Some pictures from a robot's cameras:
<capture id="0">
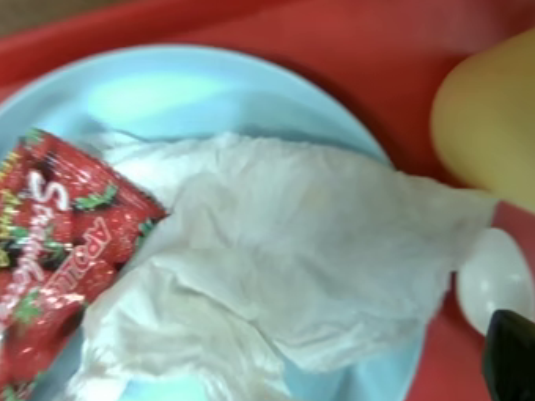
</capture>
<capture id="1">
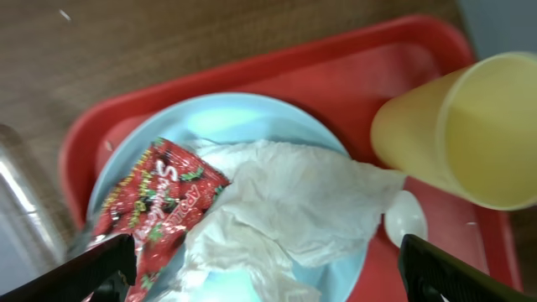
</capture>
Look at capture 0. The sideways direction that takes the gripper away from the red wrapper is right.
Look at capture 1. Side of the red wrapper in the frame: left.
